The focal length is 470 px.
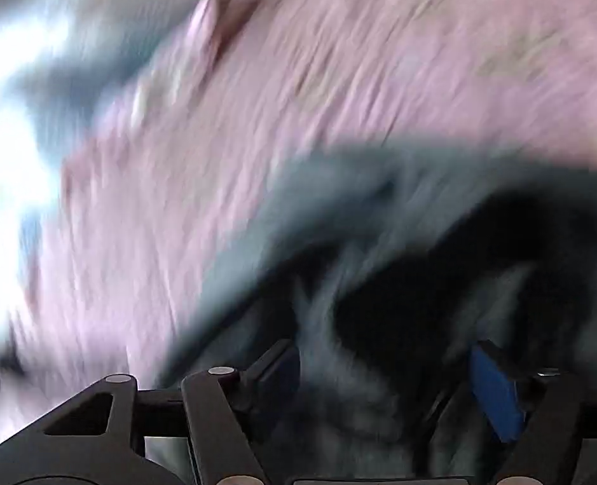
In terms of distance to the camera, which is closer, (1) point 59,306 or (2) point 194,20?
(1) point 59,306

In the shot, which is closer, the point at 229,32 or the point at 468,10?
the point at 468,10

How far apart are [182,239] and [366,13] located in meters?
0.26

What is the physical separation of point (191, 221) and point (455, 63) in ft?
0.74

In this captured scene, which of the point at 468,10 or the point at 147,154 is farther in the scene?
the point at 147,154

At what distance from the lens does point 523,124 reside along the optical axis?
224 millimetres

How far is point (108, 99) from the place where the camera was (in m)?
0.64

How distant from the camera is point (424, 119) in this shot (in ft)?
0.89

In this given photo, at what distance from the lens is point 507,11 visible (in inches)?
11.35

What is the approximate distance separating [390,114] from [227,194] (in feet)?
0.44

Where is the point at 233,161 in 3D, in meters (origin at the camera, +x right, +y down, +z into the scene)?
(-0.054, -0.066, 0.379)

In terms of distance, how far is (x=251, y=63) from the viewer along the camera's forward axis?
48.6 cm

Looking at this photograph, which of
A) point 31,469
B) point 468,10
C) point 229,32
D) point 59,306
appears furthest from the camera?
point 229,32

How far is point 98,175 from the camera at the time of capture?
57.3 cm

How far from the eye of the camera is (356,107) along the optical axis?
0.32 metres

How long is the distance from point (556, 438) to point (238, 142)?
361 millimetres

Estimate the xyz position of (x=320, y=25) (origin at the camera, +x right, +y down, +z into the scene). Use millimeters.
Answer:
(16, -218, 443)

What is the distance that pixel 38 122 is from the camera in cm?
68.7

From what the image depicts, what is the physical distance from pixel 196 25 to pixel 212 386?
594 millimetres

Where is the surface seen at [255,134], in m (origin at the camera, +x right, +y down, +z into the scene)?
(-0.037, -0.088, 0.383)

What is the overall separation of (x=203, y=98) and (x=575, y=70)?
0.39 metres

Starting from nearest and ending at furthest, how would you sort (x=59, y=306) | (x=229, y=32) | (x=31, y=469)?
(x=31, y=469)
(x=59, y=306)
(x=229, y=32)

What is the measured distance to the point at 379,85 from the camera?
1.055ft
